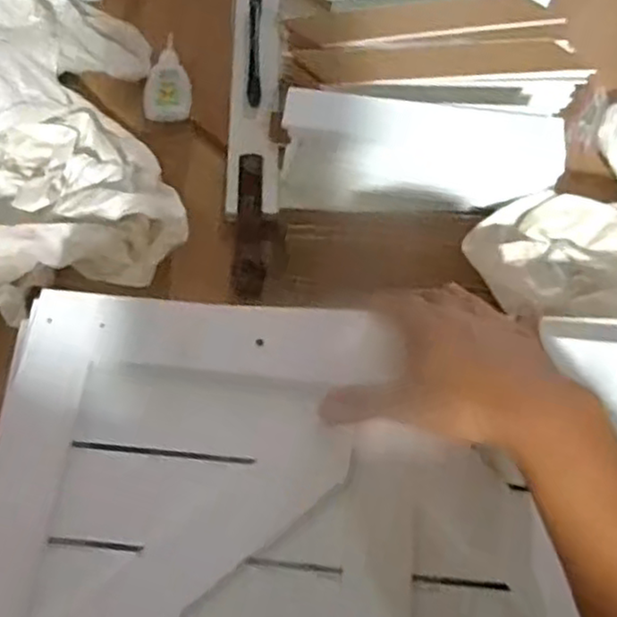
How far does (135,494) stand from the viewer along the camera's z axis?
1.264 feet

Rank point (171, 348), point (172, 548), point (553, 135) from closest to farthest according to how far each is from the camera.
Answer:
point (172, 548) → point (171, 348) → point (553, 135)

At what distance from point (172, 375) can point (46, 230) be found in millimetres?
201

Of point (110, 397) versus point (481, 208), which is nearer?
point (110, 397)

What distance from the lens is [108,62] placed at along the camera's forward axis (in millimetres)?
623

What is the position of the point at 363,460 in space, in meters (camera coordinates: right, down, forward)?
(0.030, 0.080, 0.382)

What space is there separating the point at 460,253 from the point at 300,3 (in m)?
0.300

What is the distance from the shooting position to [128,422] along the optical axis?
1.307ft

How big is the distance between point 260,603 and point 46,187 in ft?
1.155

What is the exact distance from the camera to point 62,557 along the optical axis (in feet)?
1.223

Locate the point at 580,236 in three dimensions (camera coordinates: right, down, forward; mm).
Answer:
(209, -56, 528)

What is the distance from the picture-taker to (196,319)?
0.418 m

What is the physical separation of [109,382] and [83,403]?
0.018 meters

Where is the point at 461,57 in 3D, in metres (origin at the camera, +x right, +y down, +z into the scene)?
(0.128, -0.211, 0.562)

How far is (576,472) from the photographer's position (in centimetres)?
30.0

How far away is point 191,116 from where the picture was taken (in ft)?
2.015

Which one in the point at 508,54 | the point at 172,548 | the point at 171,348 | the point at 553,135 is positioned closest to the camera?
the point at 172,548

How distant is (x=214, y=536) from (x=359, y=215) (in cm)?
28.8

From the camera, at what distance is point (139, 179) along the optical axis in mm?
571

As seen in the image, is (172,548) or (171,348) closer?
(172,548)

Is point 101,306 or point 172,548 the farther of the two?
point 101,306

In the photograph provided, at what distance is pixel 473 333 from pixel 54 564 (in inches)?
9.68

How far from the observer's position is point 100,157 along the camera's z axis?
572 millimetres
